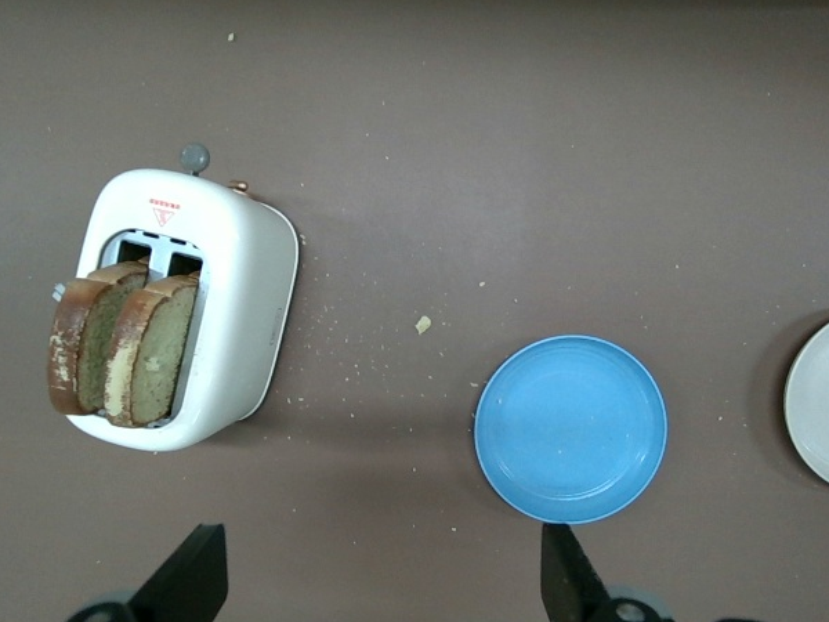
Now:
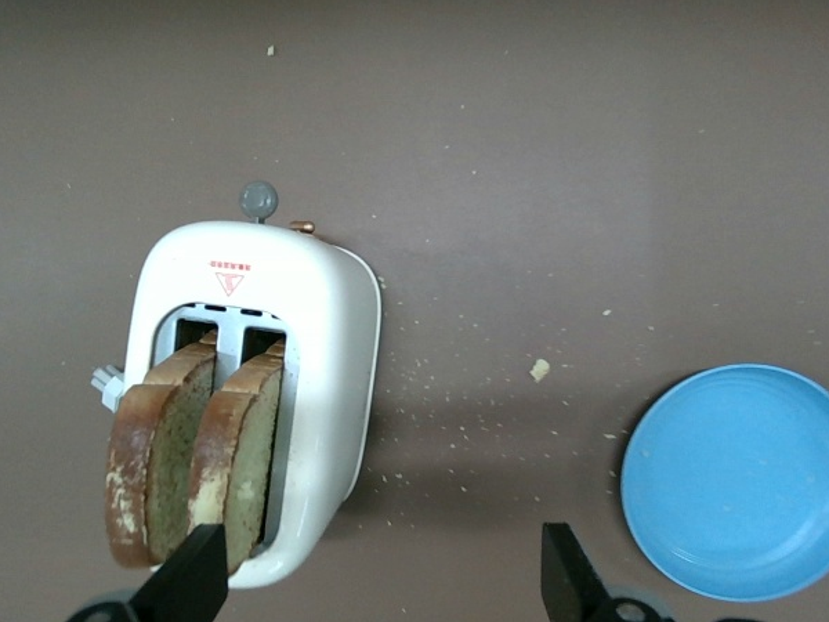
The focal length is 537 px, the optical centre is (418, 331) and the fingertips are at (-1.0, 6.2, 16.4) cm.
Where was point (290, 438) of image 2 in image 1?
[197, 338]
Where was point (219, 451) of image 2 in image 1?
[132, 328]
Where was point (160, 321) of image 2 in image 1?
[107, 240]
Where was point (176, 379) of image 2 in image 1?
[111, 279]
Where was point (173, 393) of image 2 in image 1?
[107, 288]
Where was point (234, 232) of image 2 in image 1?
[170, 179]
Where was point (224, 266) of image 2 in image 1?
[160, 203]
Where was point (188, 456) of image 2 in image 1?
[112, 332]
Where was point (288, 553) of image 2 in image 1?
[187, 427]
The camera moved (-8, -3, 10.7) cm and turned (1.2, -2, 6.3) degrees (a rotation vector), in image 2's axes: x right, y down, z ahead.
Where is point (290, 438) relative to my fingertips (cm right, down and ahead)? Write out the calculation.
Same point in image 1: (197, 338)
Lens distortion: small
With the camera's turn undone = (197, 338) rotated by (-1.2, 2, -6.3) degrees = (221, 372)
Parallax in x = 221 − 290 = -69 px
Pixels from centre = 221 − 418 = -197 px
Depth = (focal length × move right − pixels from centre × move ahead) ÷ parallax = (537 × (-8) − (-197) × 10.7) ÷ (-69) = (-4296 − (-2107.9)) ÷ (-69) = -2188.1 ÷ (-69) = 31.7 cm
Right of the camera = (x − centre x) × depth ÷ focal length = (290 − 418) × 31.7 ÷ 537 = -7.6 cm
Down from the camera = (y − centre y) × depth ÷ focal length = (438 − 331) × 31.7 ÷ 537 = 6.3 cm
From the fingertips = (right, down, depth) − fingertips = (-7.6, 6.3, 31.7) − (-1.0, 6.2, 16.4) = (-6.6, 0.1, 15.3) cm
Between the fingers? no
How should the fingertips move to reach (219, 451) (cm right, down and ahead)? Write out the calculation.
Same point in image 1: (132, 328)
Lens distortion: small
With the camera's turn undone = (132, 328) rotated by (-1.2, 2, -6.3) degrees = (157, 369)
Parallax in y = 369 − 451 = -82 px
Pixels from centre = 369 − 331 = 38 px
Depth = (focal length × move down − pixels from centre × move ahead) ÷ parallax = (537 × (-3) − 38 × 10.7) ÷ (-82) = (-1611 − 406.6) ÷ (-82) = -2017.6 ÷ (-82) = 24.6 cm
Right of the camera = (x − centre x) × depth ÷ focal length = (219 − 418) × 24.6 ÷ 537 = -9.1 cm
Down from the camera = (y − centre y) × depth ÷ focal length = (451 − 331) × 24.6 ÷ 537 = 5.5 cm
From the fingertips = (right, down, depth) − fingertips = (-9.1, 5.5, 24.6) − (-1.0, 6.2, 16.4) = (-8.1, -0.7, 8.2) cm
Between the fingers? no
